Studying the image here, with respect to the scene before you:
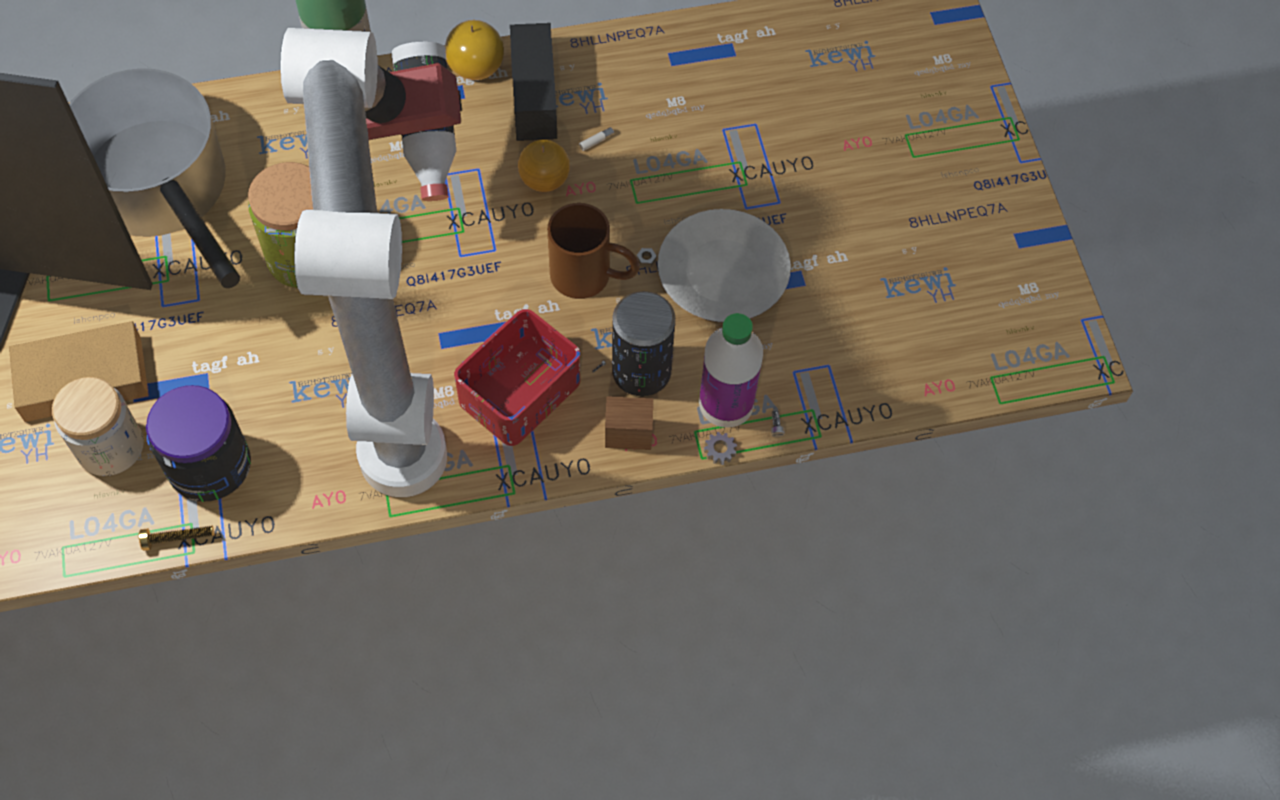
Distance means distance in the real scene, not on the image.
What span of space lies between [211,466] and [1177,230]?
1712 mm

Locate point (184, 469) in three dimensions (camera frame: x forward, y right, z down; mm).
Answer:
(1652, -460, 70)

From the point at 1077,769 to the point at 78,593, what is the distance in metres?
1.361

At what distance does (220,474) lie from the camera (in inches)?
66.30

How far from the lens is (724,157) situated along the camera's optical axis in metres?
1.948

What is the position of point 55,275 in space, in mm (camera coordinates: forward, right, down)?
(1762, -630, -134)

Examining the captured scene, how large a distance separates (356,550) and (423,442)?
811mm

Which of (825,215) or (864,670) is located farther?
(864,670)

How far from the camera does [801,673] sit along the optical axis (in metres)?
2.332

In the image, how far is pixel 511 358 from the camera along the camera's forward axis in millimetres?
1813

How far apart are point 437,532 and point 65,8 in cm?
121.1

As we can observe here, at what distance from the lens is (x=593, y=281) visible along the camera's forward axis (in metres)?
1.828

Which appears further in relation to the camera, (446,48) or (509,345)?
(446,48)

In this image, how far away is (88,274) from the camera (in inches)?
68.86

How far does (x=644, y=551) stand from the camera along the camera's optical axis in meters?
2.413

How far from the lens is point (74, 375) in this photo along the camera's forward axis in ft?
5.761

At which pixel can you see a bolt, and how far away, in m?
(777, 425), 1.773 m

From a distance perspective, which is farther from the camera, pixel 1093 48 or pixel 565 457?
pixel 1093 48
